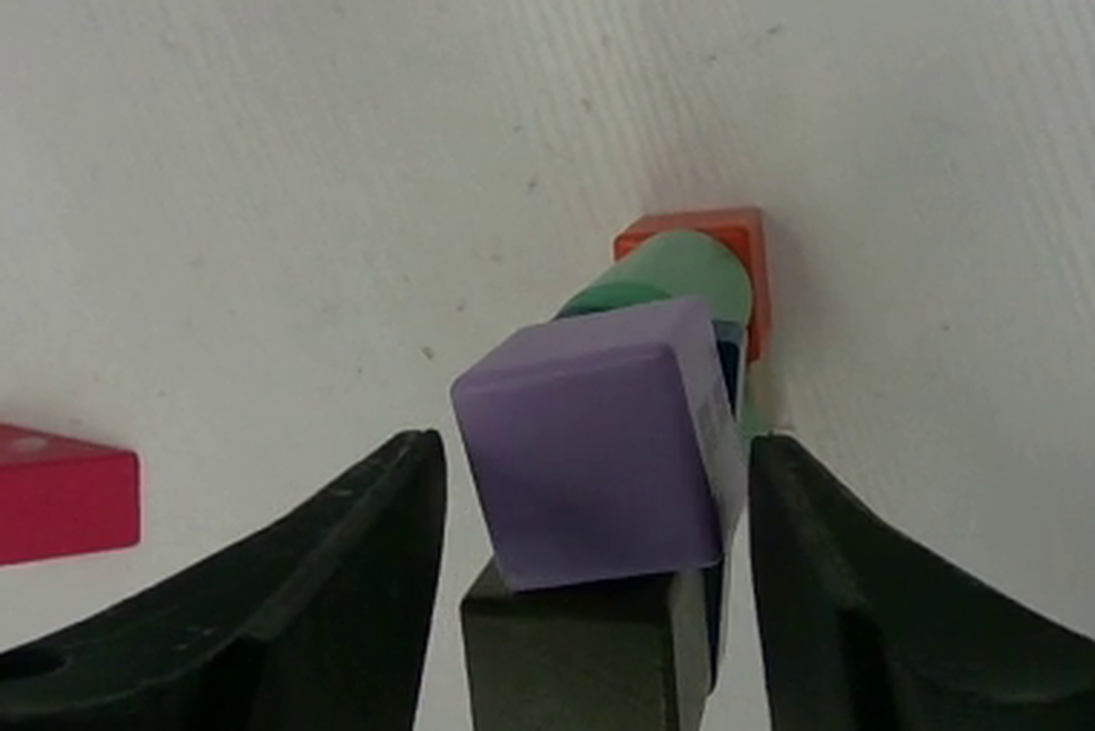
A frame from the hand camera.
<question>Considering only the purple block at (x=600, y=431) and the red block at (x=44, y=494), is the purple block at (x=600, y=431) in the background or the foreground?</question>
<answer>The foreground</answer>
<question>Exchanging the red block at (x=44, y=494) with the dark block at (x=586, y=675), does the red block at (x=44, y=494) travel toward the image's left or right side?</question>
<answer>Right</answer>
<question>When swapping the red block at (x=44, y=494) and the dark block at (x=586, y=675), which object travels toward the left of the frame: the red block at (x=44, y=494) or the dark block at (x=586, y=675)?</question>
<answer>The dark block</answer>
